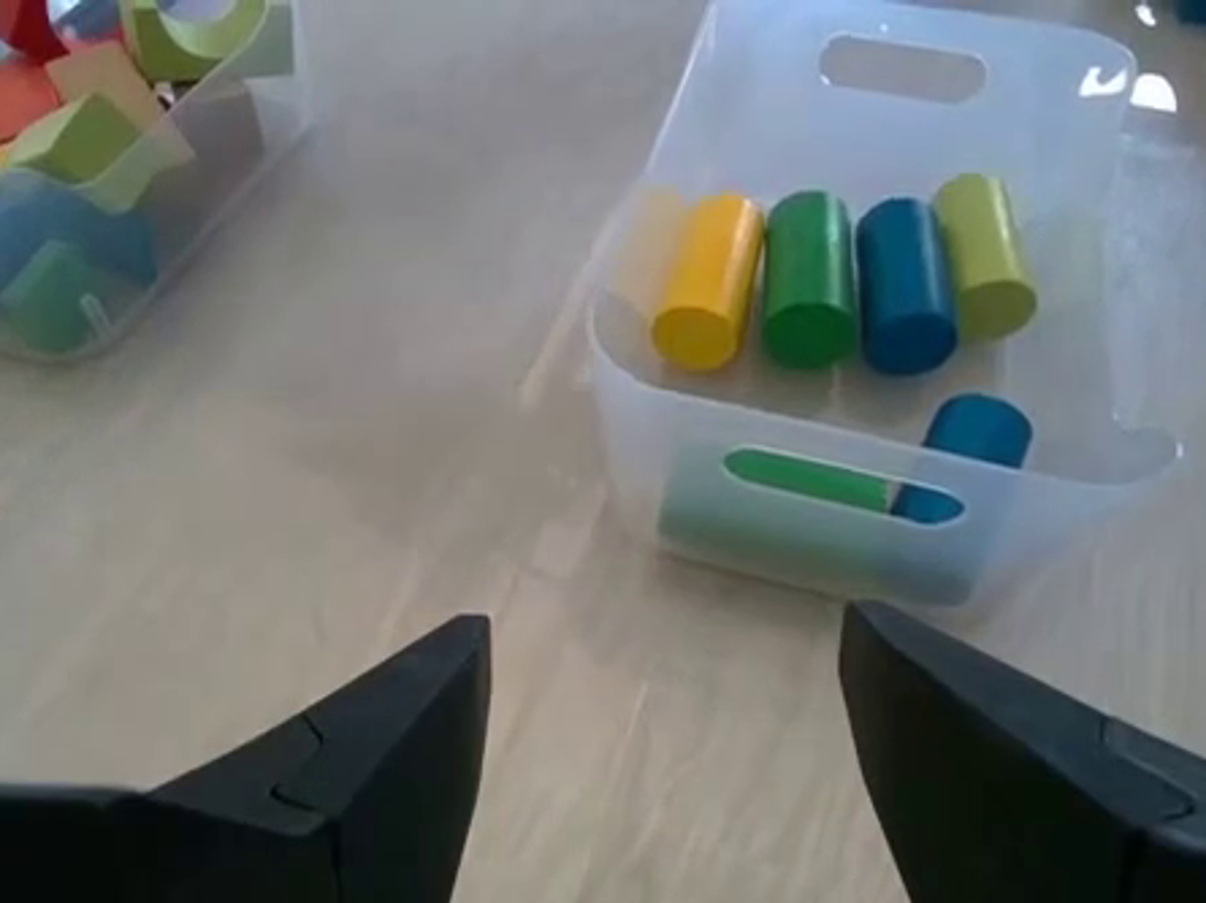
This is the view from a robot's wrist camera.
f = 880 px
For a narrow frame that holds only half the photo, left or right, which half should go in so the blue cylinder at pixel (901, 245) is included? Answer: right
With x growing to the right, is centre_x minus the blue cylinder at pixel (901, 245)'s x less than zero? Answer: yes
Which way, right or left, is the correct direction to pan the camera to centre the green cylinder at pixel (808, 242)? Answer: right
